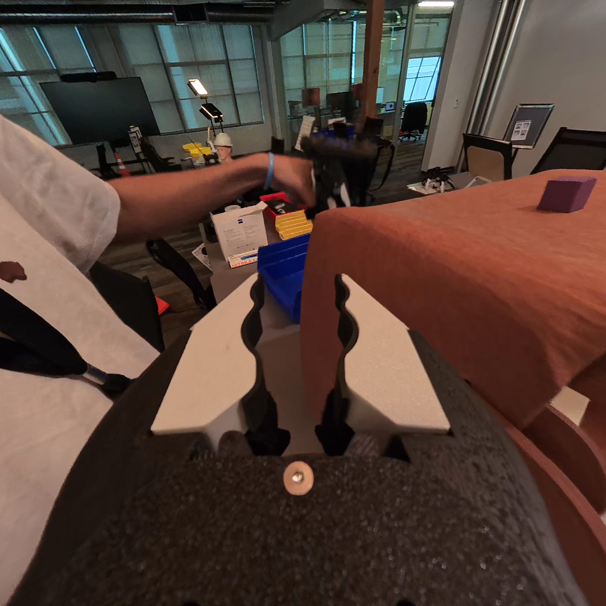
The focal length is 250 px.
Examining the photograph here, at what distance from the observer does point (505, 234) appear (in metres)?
0.18

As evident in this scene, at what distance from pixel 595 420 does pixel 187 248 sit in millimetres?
3534

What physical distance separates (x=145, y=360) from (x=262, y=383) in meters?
0.29

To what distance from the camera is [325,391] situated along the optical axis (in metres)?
0.28

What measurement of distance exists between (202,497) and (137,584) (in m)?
0.01

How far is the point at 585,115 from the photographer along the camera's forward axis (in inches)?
127.17

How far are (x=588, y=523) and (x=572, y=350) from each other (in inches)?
2.58

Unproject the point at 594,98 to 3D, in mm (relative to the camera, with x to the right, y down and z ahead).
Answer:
(3566, -2511, 3114)

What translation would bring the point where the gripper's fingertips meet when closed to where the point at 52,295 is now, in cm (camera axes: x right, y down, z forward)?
(-23.4, 0.8, 8.7)

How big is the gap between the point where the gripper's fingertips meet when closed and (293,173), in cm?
37.9

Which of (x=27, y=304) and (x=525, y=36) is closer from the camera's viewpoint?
(x=27, y=304)

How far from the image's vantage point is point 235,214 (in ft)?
4.14

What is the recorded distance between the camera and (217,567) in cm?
3.9

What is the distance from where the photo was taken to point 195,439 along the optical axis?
0.199 feet

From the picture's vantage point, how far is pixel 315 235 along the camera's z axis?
28.8cm

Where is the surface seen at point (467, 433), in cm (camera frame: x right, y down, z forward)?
(3.9, 3.1, 6.1)

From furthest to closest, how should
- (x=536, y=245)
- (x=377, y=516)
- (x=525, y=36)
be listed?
(x=525, y=36) → (x=536, y=245) → (x=377, y=516)

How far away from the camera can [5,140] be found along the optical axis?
0.27m

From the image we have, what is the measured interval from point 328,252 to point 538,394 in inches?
7.59

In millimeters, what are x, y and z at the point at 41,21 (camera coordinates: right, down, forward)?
(-4647, -5000, 4518)

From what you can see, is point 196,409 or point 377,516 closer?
point 377,516

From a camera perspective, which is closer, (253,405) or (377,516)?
(377,516)

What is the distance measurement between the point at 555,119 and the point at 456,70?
1.62m

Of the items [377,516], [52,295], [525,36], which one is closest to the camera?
[377,516]

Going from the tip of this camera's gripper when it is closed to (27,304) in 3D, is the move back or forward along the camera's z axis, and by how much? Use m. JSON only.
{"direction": "forward", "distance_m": 0.063}

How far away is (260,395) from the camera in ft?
0.24

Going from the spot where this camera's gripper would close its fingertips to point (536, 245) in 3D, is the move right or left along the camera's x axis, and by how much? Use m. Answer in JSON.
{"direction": "right", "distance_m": 0.146}
